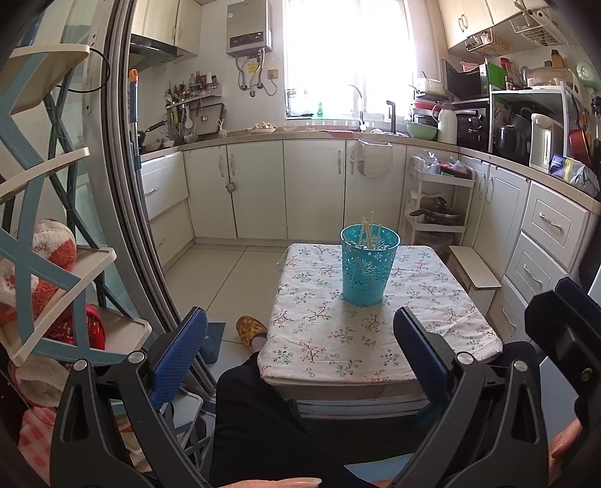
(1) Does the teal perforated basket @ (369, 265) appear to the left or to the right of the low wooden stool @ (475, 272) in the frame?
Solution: Left
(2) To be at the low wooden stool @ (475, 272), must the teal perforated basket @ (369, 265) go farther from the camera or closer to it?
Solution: Farther
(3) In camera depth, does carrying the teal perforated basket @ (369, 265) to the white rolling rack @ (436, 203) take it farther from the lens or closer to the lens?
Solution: Farther
